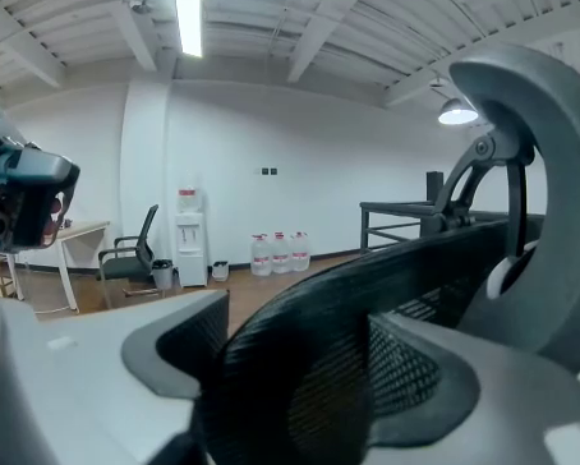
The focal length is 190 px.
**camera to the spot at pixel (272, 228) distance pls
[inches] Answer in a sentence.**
Along the camera's viewing axis, the spot at pixel (272, 228) is 109.2 inches out.

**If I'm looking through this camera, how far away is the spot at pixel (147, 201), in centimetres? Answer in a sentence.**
The spot at pixel (147, 201) is at a depth of 224.1 centimetres.

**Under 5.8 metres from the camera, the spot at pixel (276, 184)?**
Yes.

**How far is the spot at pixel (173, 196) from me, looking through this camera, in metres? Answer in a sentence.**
The estimated depth of the spot at pixel (173, 196) from the camera is 2.397 metres.

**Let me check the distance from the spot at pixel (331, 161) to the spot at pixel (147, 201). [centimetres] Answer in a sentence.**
The Euclidean distance from the spot at pixel (331, 161) to the spot at pixel (147, 201) measures 273.1 centimetres.

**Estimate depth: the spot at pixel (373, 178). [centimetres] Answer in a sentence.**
From the lens, the spot at pixel (373, 178) is about 303.3 centimetres away.

